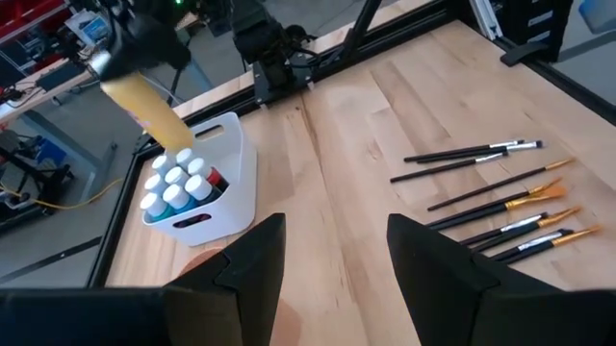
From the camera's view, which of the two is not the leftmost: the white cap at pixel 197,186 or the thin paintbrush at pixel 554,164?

the thin paintbrush

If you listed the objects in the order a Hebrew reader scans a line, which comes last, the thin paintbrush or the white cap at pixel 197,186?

the white cap

